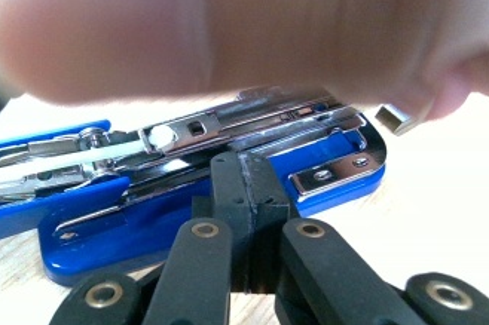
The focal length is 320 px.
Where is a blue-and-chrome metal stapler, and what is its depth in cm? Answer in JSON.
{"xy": [97, 186], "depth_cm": 8.8}
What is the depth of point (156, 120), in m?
0.146
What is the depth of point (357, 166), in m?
0.119
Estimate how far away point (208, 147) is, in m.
0.102
